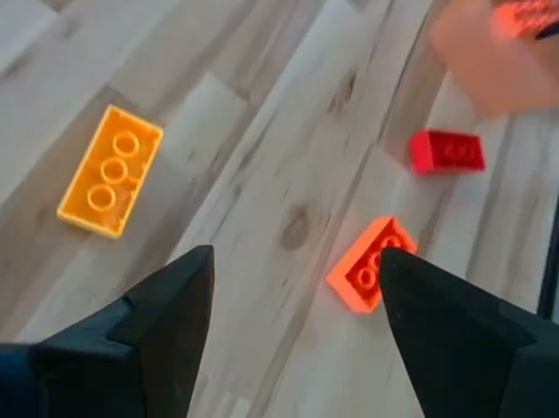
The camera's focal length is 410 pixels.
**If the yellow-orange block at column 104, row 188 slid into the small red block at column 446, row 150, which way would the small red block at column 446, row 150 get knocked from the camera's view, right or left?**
right

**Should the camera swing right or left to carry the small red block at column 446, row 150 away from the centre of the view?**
left

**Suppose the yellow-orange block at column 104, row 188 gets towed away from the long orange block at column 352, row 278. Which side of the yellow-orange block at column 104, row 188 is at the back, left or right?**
right

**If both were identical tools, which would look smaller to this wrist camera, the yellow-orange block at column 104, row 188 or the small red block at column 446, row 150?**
the small red block

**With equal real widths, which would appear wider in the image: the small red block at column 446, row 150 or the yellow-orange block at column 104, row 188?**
the yellow-orange block

